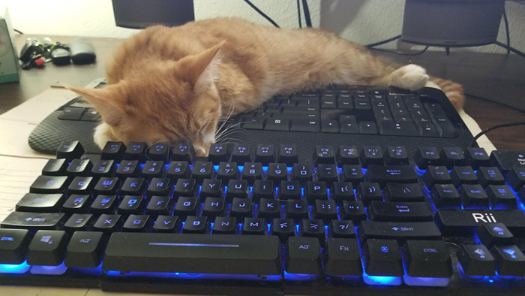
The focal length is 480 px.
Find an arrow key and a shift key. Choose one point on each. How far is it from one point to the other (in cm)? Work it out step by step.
Arrow key: at (476, 261), depth ≈ 30.6 cm
Shift key: at (398, 231), depth ≈ 32.8 cm
Gap across the image ≈ 4.6 cm
Depth gap = 32.8 − 30.6 = 2.2 cm
Straight-line distance = √(gap across the image² + depth gap²) = √(4.6² + 2.2²) = 5.1 cm
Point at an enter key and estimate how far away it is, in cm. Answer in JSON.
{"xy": [400, 211], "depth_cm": 34.3}
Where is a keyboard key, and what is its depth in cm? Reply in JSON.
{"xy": [199, 261], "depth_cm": 31.4}
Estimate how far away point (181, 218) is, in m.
0.346
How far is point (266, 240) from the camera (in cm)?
32.1
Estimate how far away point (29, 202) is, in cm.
35.7
